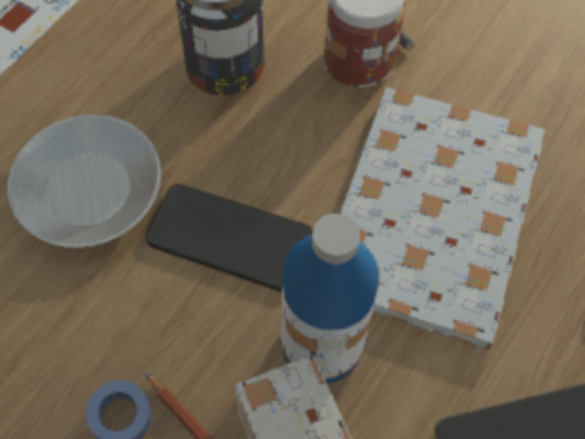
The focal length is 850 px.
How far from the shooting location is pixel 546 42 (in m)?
0.886

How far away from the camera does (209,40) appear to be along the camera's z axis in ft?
2.523

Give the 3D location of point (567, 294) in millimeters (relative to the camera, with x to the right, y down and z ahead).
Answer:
(234, 64, 755)

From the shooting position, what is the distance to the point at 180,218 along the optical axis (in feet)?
2.535

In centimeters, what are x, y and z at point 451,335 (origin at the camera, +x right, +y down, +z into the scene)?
(13.3, 9.8, 73.3)

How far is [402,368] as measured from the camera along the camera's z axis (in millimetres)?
720

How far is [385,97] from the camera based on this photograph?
2.724 ft

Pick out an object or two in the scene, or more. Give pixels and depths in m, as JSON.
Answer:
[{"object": "bottle", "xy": [328, 298], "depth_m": 0.575}, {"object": "book", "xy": [443, 210], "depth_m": 0.772}]

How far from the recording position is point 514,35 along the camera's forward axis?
2.922ft

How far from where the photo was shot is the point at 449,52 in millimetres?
879

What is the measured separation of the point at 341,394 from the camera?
0.708 meters
